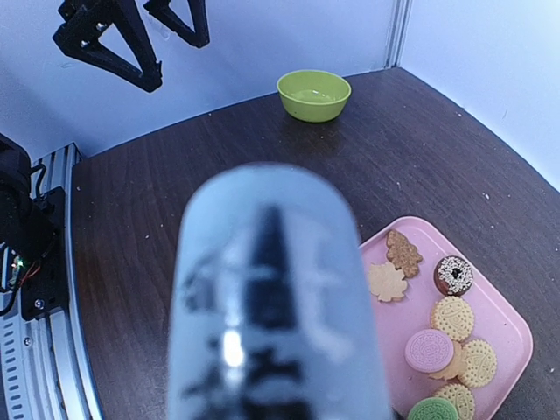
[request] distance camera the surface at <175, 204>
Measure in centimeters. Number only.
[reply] 34.5
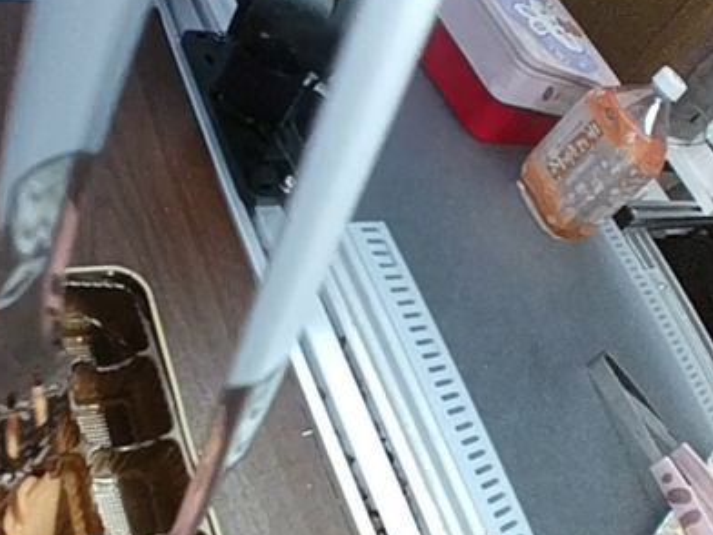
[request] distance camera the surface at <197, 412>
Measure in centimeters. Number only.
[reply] 32.8
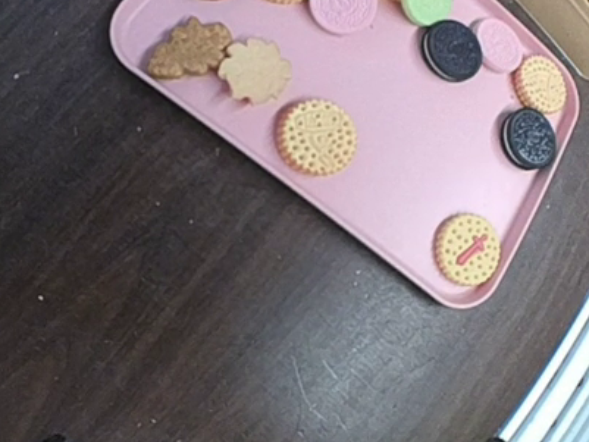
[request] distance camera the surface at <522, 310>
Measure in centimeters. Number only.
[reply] 33.5
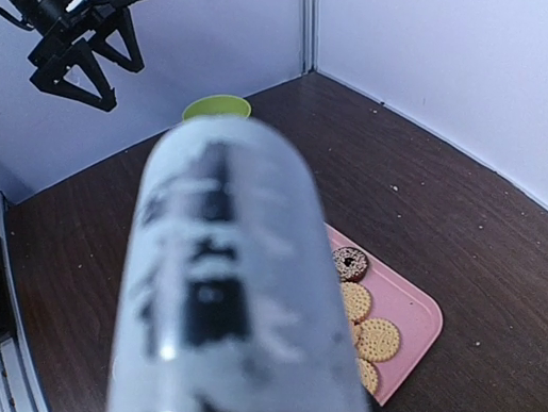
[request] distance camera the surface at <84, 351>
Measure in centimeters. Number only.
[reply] 34.1
